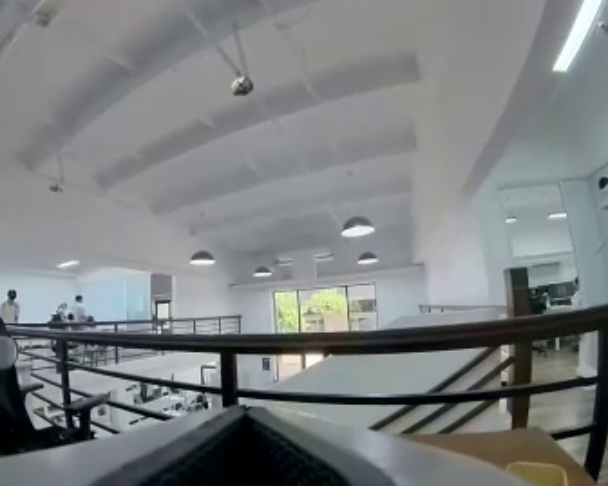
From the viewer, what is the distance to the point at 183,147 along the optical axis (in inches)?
157.24

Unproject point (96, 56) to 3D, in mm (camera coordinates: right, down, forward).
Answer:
(-2155, -2185, 2222)

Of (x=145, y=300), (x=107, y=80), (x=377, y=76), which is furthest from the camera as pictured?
(x=145, y=300)

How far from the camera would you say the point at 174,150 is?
13.261 ft

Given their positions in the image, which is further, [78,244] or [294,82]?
[78,244]

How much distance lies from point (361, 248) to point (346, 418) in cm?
450.1

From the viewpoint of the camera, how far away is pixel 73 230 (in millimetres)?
4282

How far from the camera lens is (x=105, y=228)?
188.35 inches

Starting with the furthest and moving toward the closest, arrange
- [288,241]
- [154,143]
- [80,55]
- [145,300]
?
[288,241]
[145,300]
[154,143]
[80,55]

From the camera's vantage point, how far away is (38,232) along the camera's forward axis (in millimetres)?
3768

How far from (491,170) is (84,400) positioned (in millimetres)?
3413

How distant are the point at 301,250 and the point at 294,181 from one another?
180.5 cm

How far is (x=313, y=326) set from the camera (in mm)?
5965

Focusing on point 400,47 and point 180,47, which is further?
point 400,47

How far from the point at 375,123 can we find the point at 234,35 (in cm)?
256.2

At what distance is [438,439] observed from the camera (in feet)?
1.971

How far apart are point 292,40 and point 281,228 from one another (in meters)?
4.404

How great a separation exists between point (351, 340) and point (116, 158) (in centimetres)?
499.0

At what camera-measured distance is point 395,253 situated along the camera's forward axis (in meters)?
6.157

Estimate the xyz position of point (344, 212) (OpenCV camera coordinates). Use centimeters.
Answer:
(94.5, -71.4, 642.6)

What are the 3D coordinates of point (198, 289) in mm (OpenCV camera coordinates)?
(-2426, 1066, 5881)

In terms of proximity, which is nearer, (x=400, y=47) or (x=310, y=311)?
(x=400, y=47)

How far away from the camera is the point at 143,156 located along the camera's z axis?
418.8 cm
